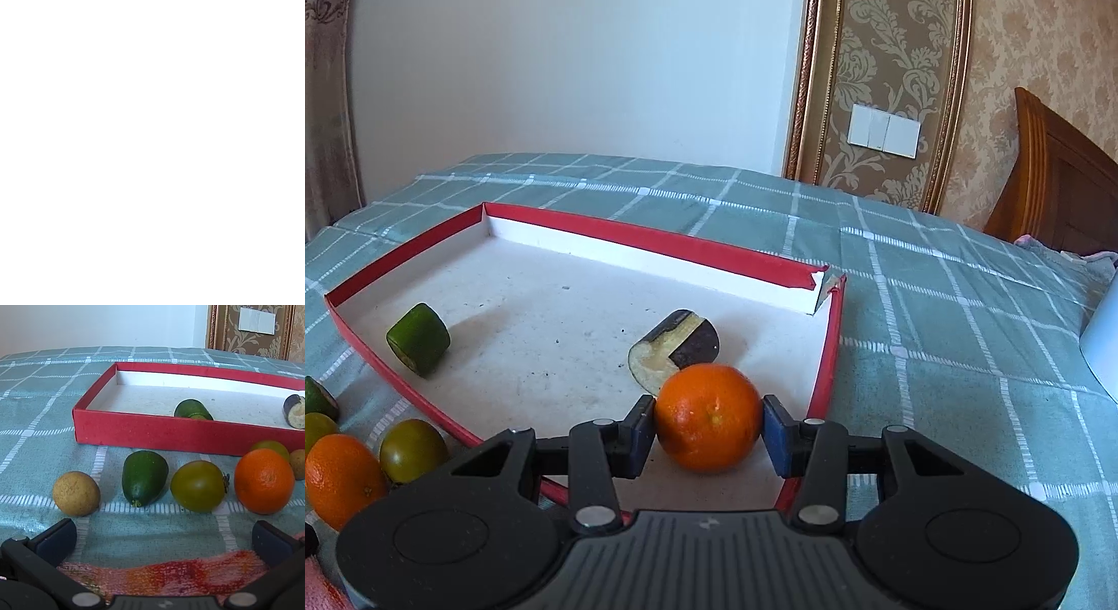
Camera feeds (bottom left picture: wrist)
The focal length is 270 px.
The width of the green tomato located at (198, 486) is 3.5 cm.
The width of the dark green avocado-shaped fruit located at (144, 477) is 3.0 cm.
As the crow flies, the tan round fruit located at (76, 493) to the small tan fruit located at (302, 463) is 17.8 cm.
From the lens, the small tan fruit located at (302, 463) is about 20.6 cm away.
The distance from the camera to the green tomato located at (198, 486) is 16.3 cm.
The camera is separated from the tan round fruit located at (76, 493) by 15.4 cm.
